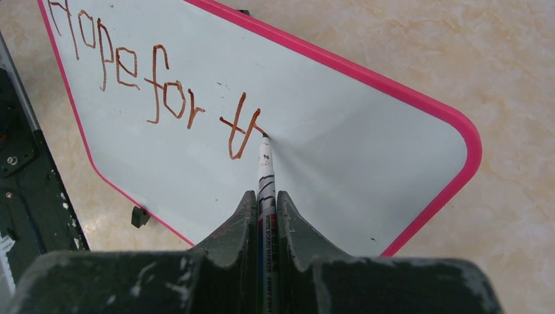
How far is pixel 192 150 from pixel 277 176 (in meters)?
0.085

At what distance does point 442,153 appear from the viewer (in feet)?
0.442

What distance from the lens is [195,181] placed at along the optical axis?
26.6 cm

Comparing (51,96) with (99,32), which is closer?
(99,32)

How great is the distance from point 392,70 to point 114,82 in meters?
0.320

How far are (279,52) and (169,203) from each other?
234 mm

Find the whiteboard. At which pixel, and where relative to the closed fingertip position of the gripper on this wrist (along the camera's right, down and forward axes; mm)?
(366, 157), offset (54, -21, 9)

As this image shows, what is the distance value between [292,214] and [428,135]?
0.257ft

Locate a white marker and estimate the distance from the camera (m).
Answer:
(265,171), 0.155 m

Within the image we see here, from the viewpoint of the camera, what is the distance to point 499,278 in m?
0.302

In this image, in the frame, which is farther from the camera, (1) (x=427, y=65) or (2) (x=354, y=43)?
(2) (x=354, y=43)

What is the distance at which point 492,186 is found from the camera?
1.049ft

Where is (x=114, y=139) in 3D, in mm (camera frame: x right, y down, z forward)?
(-177, -22, 305)

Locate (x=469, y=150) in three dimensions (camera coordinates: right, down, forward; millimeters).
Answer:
(87, -4, 128)

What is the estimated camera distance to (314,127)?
0.544ft

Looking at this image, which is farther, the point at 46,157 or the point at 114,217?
the point at 46,157

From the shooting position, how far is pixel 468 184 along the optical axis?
12.77 inches

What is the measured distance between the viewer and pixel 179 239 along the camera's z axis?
37.7 centimetres

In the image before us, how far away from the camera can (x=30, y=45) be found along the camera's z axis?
0.502m
